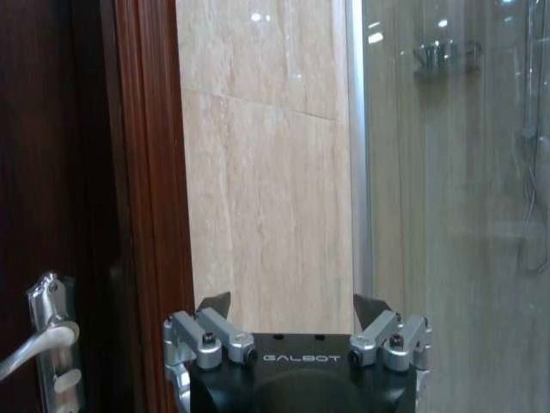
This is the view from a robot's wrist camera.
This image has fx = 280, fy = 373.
> distance the spot at pixel (108,151) and the spot at pixel (258,100)
In inches, please. Round it.
9 inches
> distance the spot at pixel (394,58) and the spot at pixel (345,302)
In inches, please. Round it.
18 inches
> distance the spot at pixel (188,288) and the spot at pixel (459,275)
In inches, please. Round it.
23 inches
> please estimate depth for the spot at pixel (188,288)
In inches, please. Round it.
14 inches
> Find the distance between the spot at pixel (345,302) and the camera. In inches, please. Round it.
28 inches
> Is the camera more than 9 inches away from the spot at pixel (258,100)? Reply YES or NO.
YES
> Estimate how far from the lens the spot at pixel (459,275) is. In inches, please. Round it.
24 inches
> Which of these is closer to the viewer: the spot at pixel (108,151) or the spot at pixel (407,205)?
the spot at pixel (108,151)
